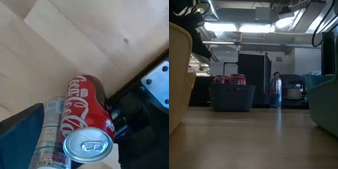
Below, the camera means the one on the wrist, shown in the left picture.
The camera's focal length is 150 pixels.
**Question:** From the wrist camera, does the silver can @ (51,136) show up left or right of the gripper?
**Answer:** left

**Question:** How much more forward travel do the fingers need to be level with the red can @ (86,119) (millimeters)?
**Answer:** 44

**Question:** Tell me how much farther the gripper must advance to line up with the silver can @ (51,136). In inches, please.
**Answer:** 2.8

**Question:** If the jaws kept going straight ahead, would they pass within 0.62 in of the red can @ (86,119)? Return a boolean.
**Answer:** false

